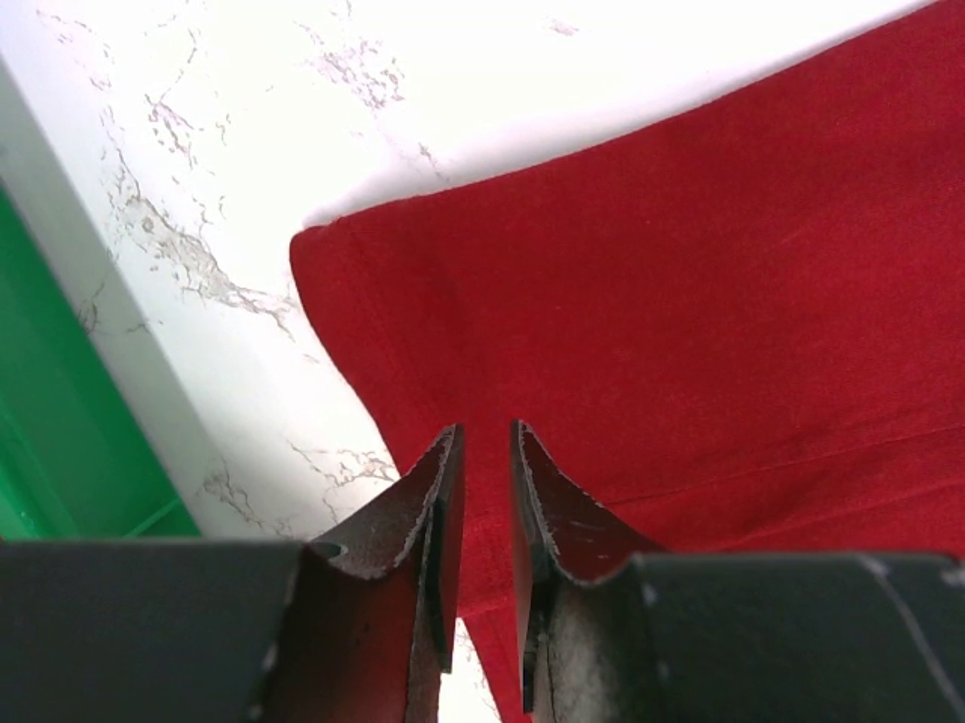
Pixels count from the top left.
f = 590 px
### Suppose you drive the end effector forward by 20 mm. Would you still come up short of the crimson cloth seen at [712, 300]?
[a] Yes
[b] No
[a] Yes

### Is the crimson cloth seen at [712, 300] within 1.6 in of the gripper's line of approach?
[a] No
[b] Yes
[a] No

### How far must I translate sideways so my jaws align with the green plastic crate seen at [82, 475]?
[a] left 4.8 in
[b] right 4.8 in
[a] left 4.8 in

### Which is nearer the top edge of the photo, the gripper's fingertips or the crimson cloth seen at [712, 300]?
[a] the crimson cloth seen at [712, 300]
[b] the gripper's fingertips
[a] the crimson cloth seen at [712, 300]

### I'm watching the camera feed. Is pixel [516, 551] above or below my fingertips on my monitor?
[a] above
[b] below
[b] below

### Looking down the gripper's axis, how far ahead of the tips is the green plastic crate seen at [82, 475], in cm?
0.6 cm

